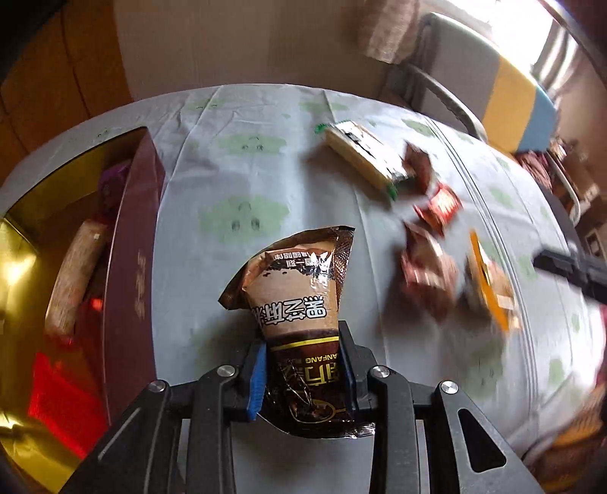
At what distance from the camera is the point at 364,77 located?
2.859 feet

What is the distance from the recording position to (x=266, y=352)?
9.6 centimetres

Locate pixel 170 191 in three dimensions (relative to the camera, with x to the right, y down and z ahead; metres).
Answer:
(-0.115, -0.065, 0.174)

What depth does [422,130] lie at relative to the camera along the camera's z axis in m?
0.280

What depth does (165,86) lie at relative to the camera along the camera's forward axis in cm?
82.2

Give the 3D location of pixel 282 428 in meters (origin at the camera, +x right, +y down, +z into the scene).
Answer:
(-0.008, 0.072, 0.085)

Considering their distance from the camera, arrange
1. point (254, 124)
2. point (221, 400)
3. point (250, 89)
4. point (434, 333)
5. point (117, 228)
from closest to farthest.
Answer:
1. point (221, 400)
2. point (117, 228)
3. point (434, 333)
4. point (254, 124)
5. point (250, 89)

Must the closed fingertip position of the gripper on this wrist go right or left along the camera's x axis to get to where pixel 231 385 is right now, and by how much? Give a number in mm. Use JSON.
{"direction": "left", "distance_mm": 24}

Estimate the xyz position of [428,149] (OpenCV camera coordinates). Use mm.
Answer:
(172, -157, 255)

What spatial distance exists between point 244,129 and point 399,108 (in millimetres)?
271

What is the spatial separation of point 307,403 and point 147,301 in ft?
0.369

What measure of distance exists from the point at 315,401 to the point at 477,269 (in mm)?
135

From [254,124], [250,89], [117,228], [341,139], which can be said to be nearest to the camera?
[117,228]

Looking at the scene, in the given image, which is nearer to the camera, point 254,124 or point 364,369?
point 364,369

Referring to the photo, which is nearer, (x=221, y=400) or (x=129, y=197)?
(x=221, y=400)

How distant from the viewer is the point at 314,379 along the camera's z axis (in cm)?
8.9

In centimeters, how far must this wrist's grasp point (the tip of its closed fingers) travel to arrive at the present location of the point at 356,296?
4.3

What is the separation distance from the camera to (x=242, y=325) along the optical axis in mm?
134

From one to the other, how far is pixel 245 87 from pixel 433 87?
71.8 centimetres

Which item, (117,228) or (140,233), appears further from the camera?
(140,233)

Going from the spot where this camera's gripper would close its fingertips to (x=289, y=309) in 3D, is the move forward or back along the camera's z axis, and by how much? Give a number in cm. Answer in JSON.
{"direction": "back", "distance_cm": 3.2}

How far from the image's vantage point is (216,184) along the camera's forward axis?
180 mm

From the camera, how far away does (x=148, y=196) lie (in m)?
0.138

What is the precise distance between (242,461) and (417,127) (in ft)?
1.411

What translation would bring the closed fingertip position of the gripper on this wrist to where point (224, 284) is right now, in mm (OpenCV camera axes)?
(-49, -23, 13)

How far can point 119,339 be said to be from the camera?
7.8 cm

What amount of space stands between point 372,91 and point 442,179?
1112 mm
